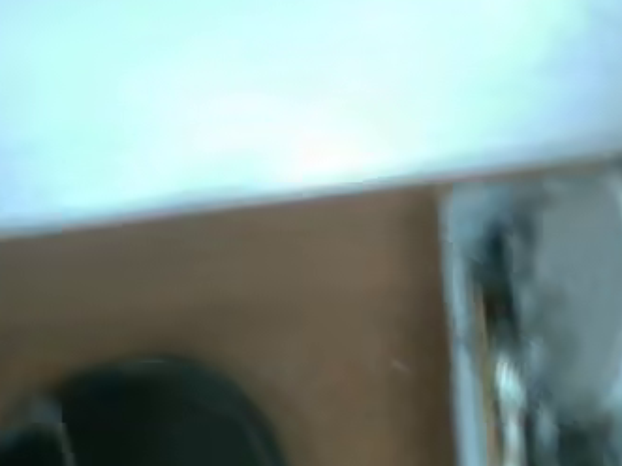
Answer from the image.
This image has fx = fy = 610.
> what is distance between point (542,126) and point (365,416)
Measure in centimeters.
They're about 33.4cm apart.
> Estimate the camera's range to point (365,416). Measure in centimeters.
52.8cm from the camera.
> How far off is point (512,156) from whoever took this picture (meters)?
That's 0.635m.
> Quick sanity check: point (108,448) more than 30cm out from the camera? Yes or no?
yes
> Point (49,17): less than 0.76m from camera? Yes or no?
yes
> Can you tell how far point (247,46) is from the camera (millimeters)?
Approximately 552mm.
